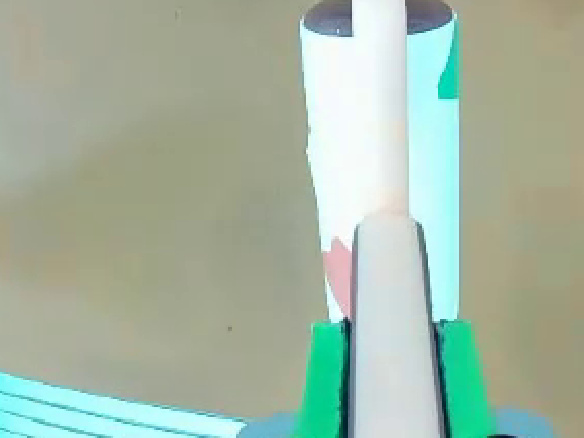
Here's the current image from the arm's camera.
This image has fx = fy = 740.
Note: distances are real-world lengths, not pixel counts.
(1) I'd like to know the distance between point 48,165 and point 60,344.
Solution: approx. 16.0 cm
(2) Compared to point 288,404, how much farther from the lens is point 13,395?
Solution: approx. 24.0 cm
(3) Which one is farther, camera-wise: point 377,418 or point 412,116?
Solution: point 412,116
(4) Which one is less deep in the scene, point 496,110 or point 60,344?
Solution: point 496,110
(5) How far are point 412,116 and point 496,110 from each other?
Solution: approx. 25.2 cm
